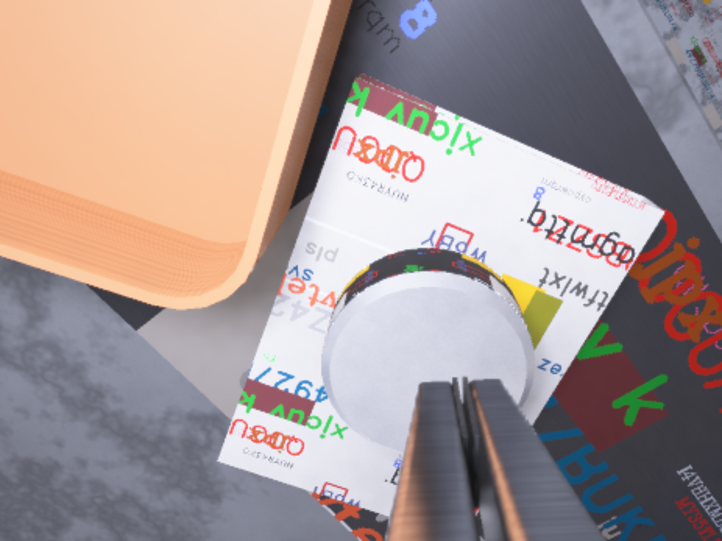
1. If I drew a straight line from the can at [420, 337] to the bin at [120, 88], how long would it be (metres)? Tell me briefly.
My estimate is 0.158 m.
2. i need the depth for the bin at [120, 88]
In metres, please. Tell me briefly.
Maybe 0.251 m.
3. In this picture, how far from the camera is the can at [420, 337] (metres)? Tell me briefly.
Maybe 0.223 m.
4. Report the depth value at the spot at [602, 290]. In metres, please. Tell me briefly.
Approximately 0.247 m.
